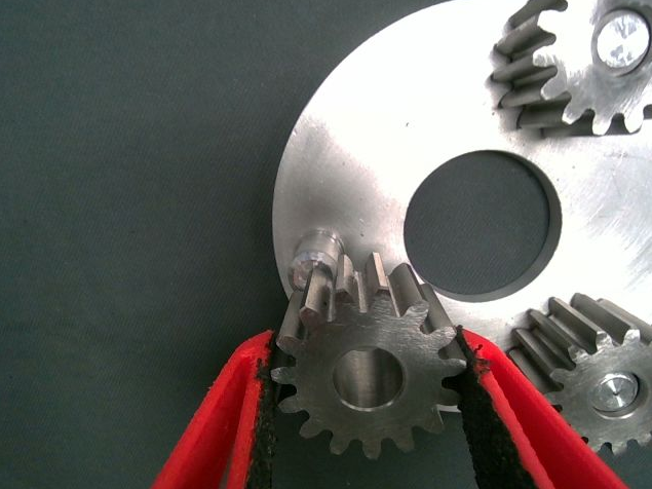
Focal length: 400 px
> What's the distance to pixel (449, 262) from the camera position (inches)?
5.3 inches
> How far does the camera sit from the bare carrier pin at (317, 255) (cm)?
11.0 centimetres
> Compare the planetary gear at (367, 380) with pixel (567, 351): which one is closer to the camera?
the planetary gear at (367, 380)
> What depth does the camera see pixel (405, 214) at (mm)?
127 millimetres
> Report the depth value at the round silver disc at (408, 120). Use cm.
12.0 centimetres
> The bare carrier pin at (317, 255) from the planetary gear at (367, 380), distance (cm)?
3.7 centimetres
